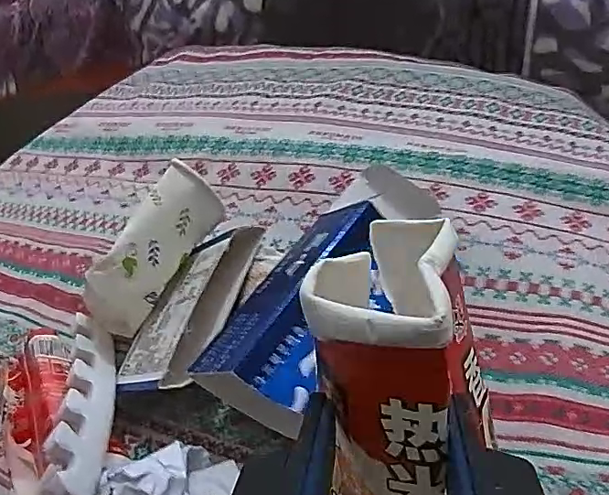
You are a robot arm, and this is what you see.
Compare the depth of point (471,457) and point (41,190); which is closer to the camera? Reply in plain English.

Of point (471,457) and point (41,190), the lower depth value goes to point (471,457).

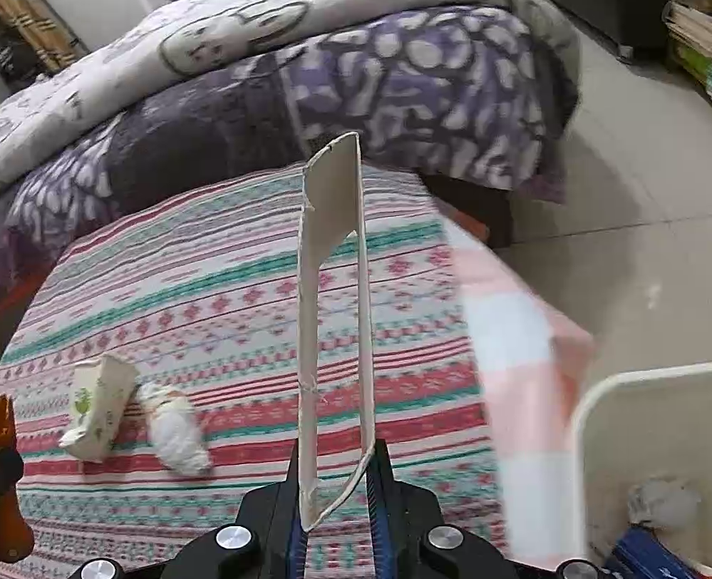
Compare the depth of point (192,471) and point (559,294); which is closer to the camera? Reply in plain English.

Of point (192,471) and point (559,294), the lower depth value goes to point (192,471).

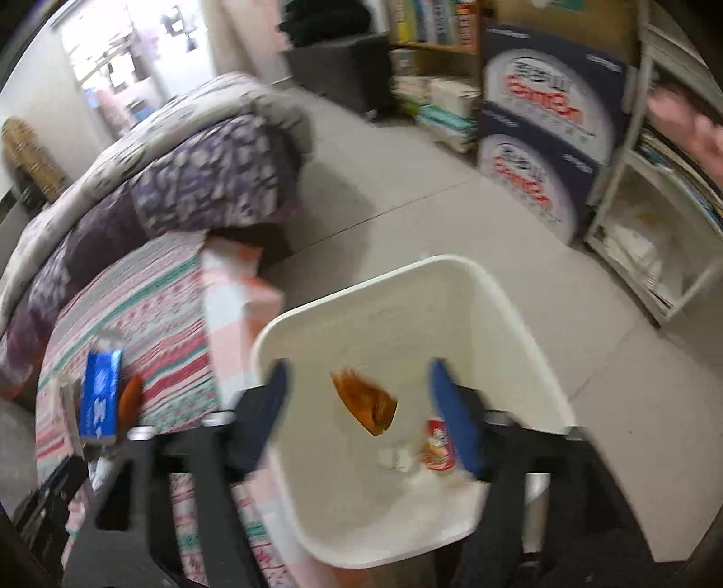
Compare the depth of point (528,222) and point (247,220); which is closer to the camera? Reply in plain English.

Of point (528,222) and point (247,220), the lower depth value goes to point (247,220).

